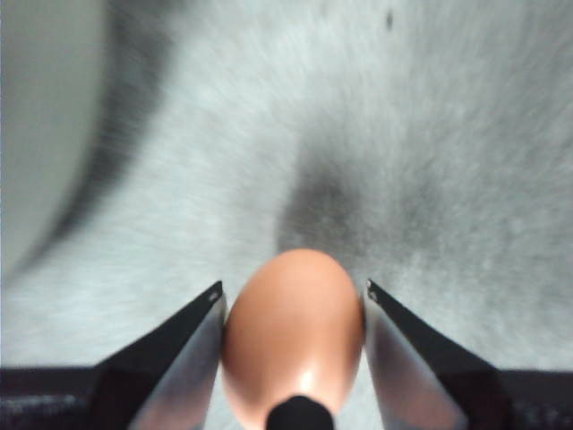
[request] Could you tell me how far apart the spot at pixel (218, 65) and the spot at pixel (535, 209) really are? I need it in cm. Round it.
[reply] Roughly 13 cm.
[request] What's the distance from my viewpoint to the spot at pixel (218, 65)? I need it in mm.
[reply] It's about 164 mm away.
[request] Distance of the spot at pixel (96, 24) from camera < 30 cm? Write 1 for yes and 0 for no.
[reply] 1
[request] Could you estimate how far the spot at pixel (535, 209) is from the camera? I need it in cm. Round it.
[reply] Its depth is about 15 cm.
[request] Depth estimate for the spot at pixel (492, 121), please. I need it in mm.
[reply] 146 mm, roughly.
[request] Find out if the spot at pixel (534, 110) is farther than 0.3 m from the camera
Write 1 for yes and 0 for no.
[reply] 0
